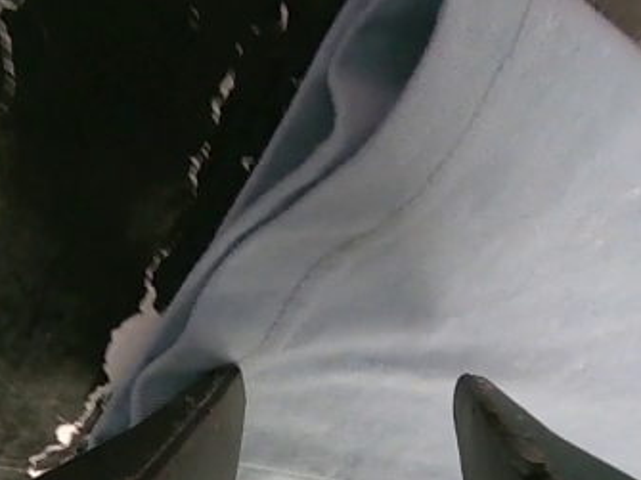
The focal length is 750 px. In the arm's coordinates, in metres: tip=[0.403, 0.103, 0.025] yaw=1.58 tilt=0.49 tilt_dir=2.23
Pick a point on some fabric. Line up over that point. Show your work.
Fabric: at (488, 192)
Spot straight below the gripper: (324, 360)
Error right in the image ~ 0.032 m
Error up in the image ~ 0.036 m
Image right, in the arm's axes = (cos(yaw), sin(yaw)) = (cos(1.58), sin(1.58)) = (-0.009, 1.000)
Image up, in the arm's axes = (-sin(yaw), cos(yaw)) = (-1.000, -0.009)
Move = error right * image right + error up * image up = 0.032 * (-0.009, 1.000) + 0.036 * (-1.000, -0.009) = (-0.036, 0.032) m
Target = tip + move = (0.403, 0.103) + (-0.036, 0.032) = (0.367, 0.135) m
Distance to move = sqrt((-0.036)**2 + 0.032**2) = 0.048 m
Lined up before the move (within 0.02 m)? 0.048 >= 0.02, so no
